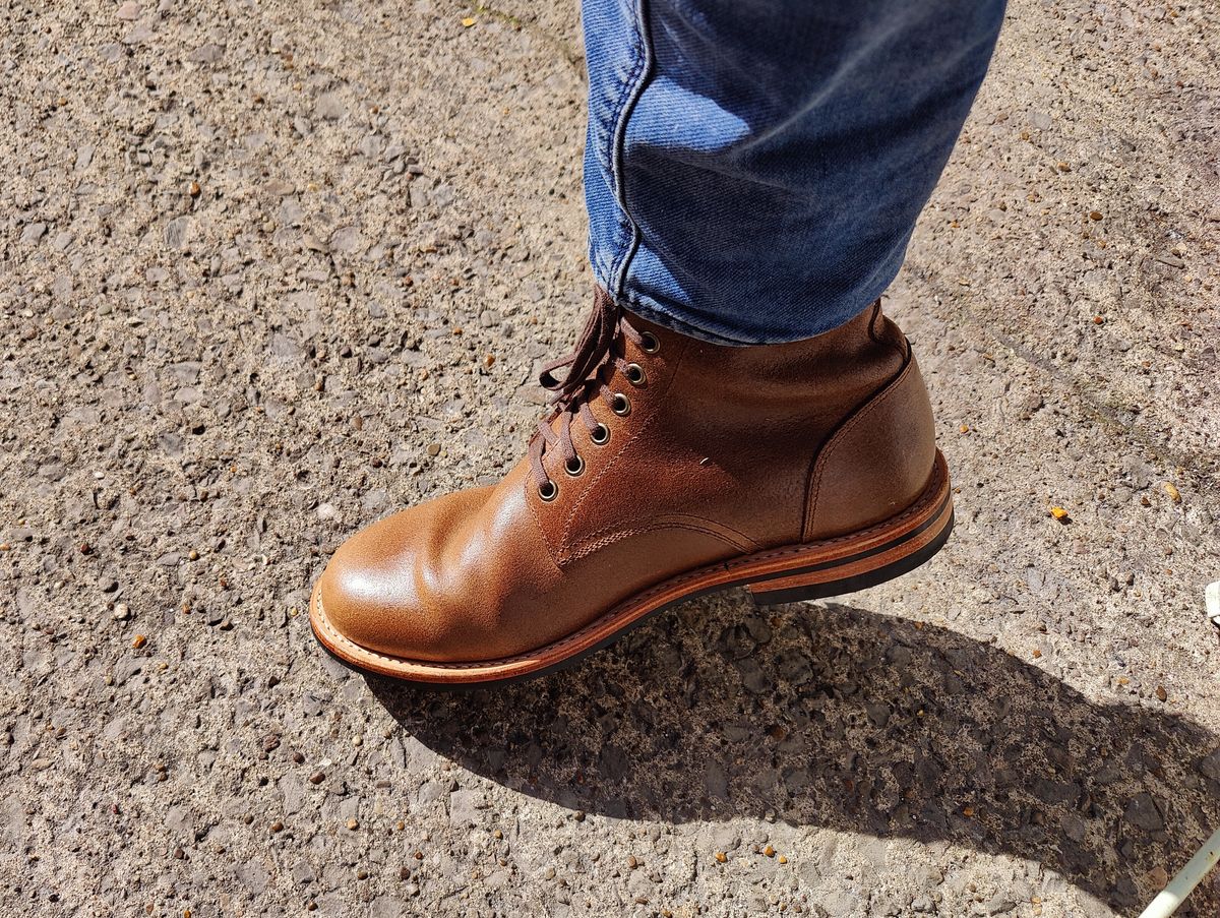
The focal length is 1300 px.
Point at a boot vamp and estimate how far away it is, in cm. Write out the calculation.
Pixel: (495, 575)
Edges: (323, 597), (737, 546)
Apparent span = √((737 - 323)² + (597 - 546)²) = 417 px
True span ≈ 19.1 cm
Depth = focal length · true span / apparent span = 1300 · 19.1 / 417 = 59.5 cm
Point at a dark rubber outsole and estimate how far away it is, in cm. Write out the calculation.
Pixel: (744, 571)
Edges: (344, 664), (950, 533)
Apparent span = √((950 - 344)² + (664 - 533)²) = 620 px
True span ≈ 27.8 cm
Depth = focal length · true span / apparent span = 1300 · 27.8 / 620 = 58.3 cm
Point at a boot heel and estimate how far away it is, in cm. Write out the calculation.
Pixel: (855, 567)
Edges: (755, 602), (951, 531)
Apparent span = √((951 - 755)² + (602 - 531)²) = 208 px
True span ≈ 9.3 cm
Depth = focal length · true span / apparent span = 1300 · 9.3 / 208 = 58.1 cm
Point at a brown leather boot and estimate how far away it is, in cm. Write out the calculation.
Pixel: (652, 502)
Edges: (315, 624), (925, 405)
Apparent span = √((925 - 315)² + (624 - 405)²) = 648 px
True span ≈ 28.5 cm
Depth = focal length · true span / apparent span = 1300 · 28.5 / 648 = 57.2 cm
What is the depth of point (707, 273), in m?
0.476
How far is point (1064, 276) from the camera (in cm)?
73.5
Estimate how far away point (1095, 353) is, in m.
0.712
